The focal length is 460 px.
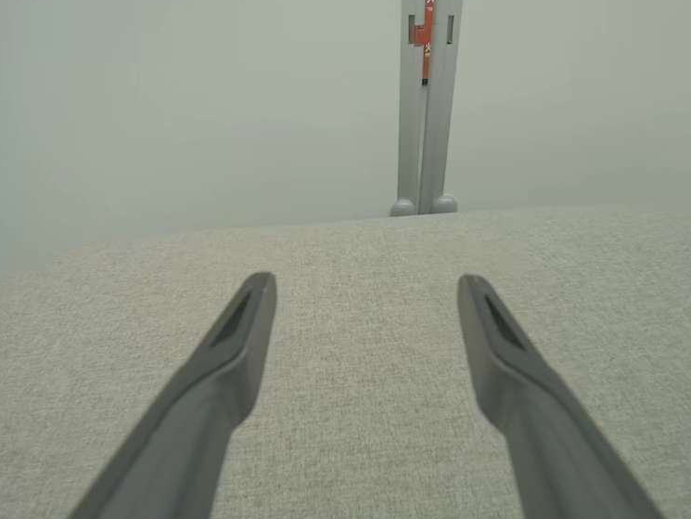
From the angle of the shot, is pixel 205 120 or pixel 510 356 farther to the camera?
pixel 205 120

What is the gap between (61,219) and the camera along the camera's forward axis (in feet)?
2.203

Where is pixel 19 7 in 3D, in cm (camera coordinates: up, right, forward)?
(29.9, -38.8, 53.0)

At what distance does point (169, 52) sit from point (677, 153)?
0.793 m

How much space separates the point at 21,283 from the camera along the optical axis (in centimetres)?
33.9

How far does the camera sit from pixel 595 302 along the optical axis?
0.272m

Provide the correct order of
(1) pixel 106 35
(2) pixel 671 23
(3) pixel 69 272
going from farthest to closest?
(2) pixel 671 23 > (1) pixel 106 35 > (3) pixel 69 272

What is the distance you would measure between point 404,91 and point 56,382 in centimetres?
55.2

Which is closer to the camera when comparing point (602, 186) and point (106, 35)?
point (106, 35)

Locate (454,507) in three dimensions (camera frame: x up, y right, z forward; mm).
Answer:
(-96, 42, 173)

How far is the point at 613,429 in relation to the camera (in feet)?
0.649

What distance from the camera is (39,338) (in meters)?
0.276

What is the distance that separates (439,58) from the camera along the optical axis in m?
0.620

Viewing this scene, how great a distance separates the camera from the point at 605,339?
0.803 feet

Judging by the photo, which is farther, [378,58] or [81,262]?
[378,58]

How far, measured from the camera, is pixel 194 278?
31.9cm

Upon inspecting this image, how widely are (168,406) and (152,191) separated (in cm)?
66.0

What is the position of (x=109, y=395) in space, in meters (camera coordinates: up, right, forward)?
(-0.069, -0.120, 0.231)

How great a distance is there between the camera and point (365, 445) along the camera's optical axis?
197mm

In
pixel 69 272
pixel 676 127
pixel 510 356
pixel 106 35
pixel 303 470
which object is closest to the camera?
pixel 510 356

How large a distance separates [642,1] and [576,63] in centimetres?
11.1

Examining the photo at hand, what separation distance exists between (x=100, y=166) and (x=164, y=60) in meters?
0.178

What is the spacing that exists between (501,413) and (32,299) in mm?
342
